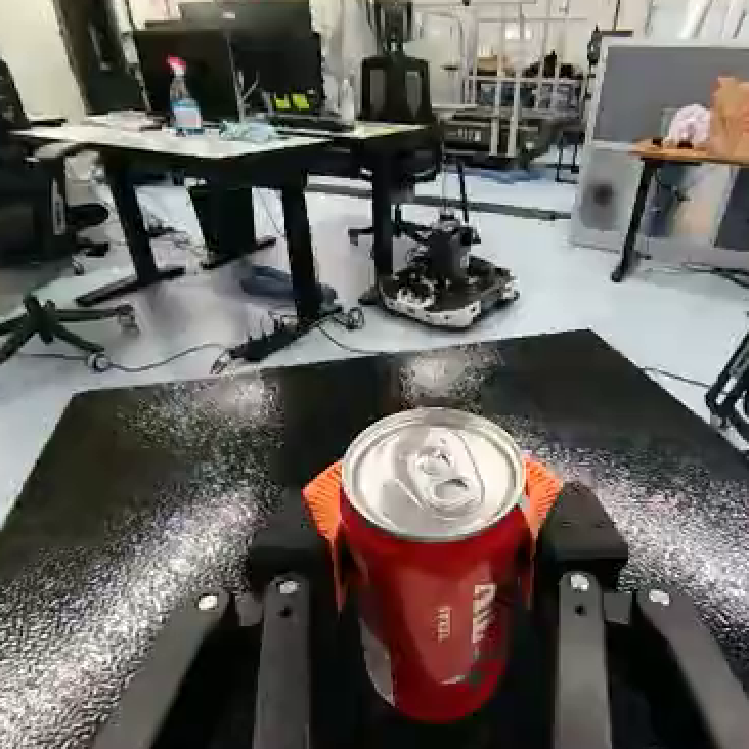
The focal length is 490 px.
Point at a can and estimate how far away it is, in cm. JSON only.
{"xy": [436, 526], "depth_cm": 12.7}
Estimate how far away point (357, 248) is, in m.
3.239
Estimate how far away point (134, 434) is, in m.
0.337
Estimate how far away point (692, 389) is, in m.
1.919
